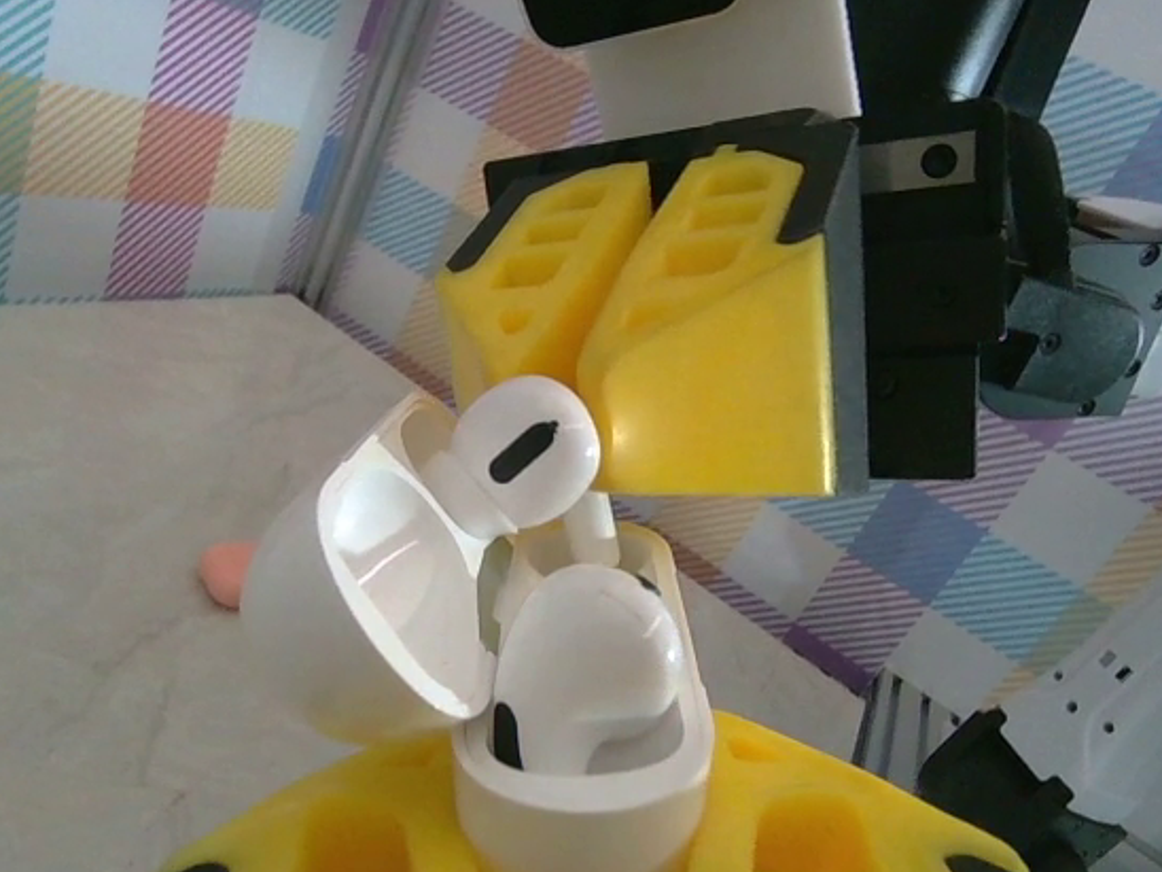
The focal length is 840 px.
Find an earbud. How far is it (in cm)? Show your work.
Pixel: (590, 660)
Opposite edges: (499, 664), (681, 678)
Size in the image = sqrt((681 - 499)^2 + (678 - 664)^2) = 183 px
True size: about 1.4 cm
Depth = focal length * true size / size in the image = 840 * 1.4 / 183 = 6.4 cm
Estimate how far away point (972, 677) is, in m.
0.757
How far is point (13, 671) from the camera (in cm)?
37.9
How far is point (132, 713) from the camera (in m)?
0.389
